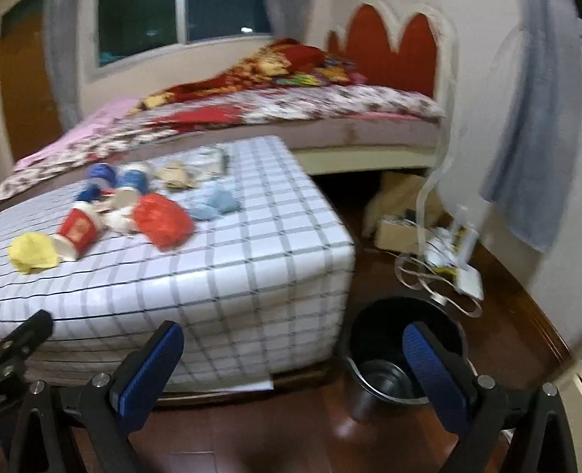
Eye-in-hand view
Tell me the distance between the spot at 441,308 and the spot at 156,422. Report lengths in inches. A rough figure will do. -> 28in.
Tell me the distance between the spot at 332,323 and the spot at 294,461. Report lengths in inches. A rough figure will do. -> 14in.
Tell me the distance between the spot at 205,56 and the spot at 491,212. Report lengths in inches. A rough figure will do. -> 86in.
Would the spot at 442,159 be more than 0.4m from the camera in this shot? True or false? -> True.
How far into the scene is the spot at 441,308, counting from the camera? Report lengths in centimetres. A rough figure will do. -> 46cm.
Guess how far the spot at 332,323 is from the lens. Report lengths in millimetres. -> 391mm.
